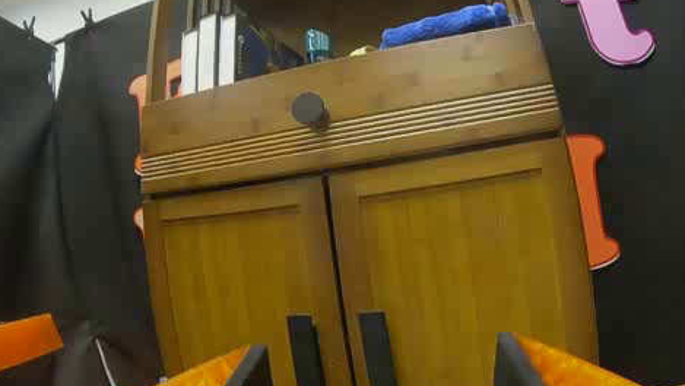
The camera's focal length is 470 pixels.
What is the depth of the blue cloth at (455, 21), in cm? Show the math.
True span ≈ 18.0 cm
Opposite edges: (382, 36), (506, 12)
Span in pixels = √((506 − 382)² + (36 − 12)²) = 126 px
Depth = focal length × true span ÷ span in pixels = 470 × 18.0 ÷ 126 = 67.1 cm
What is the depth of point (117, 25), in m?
1.28
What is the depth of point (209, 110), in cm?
63.2
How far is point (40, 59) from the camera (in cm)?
119.9
